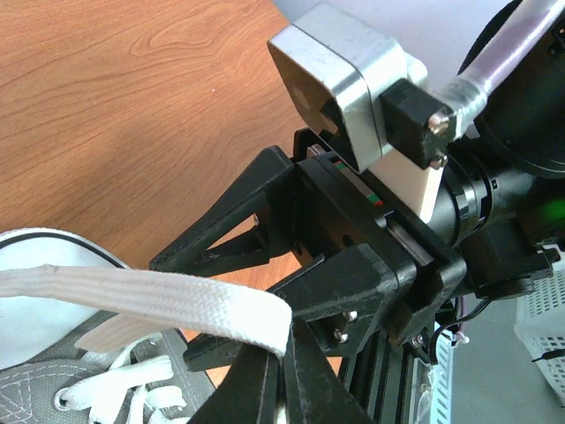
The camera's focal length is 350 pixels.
Could you estimate how far the spot at pixel (247, 115) is from the camera? Tell me briefly.
Answer:
Depth: 0.369 meters.
How far off is the spot at pixel (215, 306) from whoever took this picture? Tell me briefly.
Answer:
0.078 meters, roughly.
How far would I have to move to get from the spot at pixel (247, 115) to the spot at pixel (526, 20) in a straight line? Tell me briefly.
Answer:
It comes to 0.290 meters.
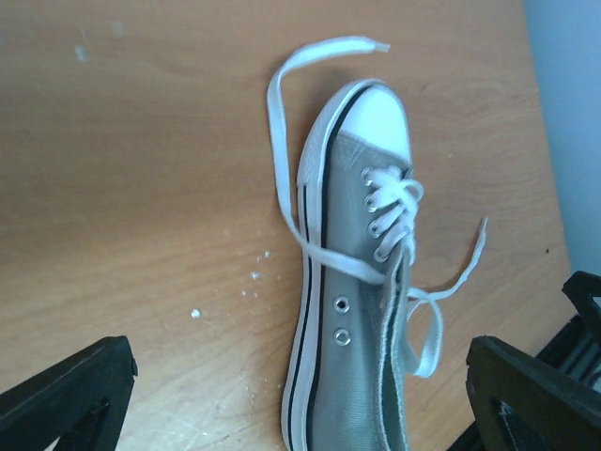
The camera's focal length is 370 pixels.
Could you estimate how far the spot at pixel (345, 98) is from the camera? Tell me briefly.
Answer:
Depth: 0.237 meters.
How far off is the spot at pixel (111, 209) from whoever took this picture? Tell me briefly.
Answer:
0.177 meters, roughly.
How far would I have to move to get from the spot at pixel (345, 98) to the spot at pixel (111, 209) in a straight line? Tell me briefly.
Answer:
It comes to 0.155 meters.
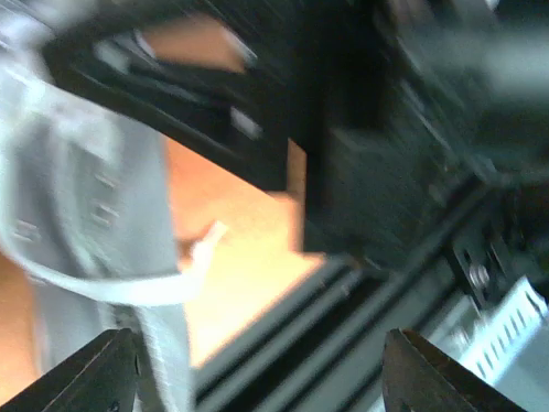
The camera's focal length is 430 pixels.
Could you estimate how far the spot at pixel (396, 215) is from the camera? Tell me briefly.
Answer:
Depth: 0.088 meters.
How far off is the spot at pixel (338, 324) from whoever took this picture? Tell me briefly.
Answer:
0.282 meters, roughly.
How far would I have to move to get from the spot at pixel (253, 209) to the spot at pixel (451, 387) in a straight line? Tell me briefly.
Answer:
It comes to 0.198 meters.
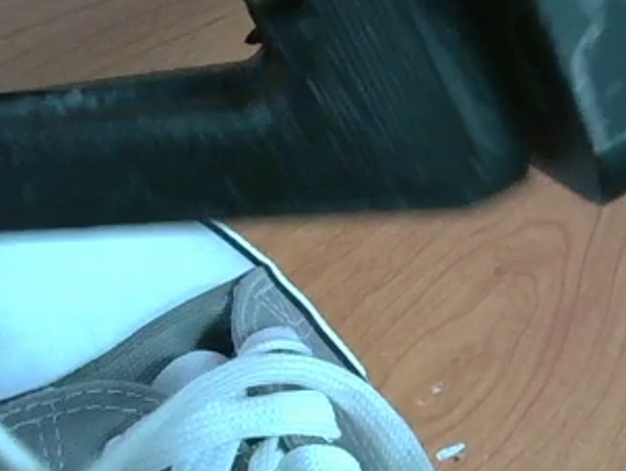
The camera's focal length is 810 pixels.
Could you estimate how far the spot at pixel (492, 71) is from the camera? Tell me briefly.
Answer:
Depth: 0.060 meters.
How far off is the spot at pixel (5, 166) from whoever took this picture? Tell me briefly.
Answer:
0.074 meters, roughly.
How far would I have to move to get from the spot at pixel (220, 350) to the spot at pixel (294, 317) in a straight line? Tell me briefly.
Answer:
It comes to 0.025 meters.
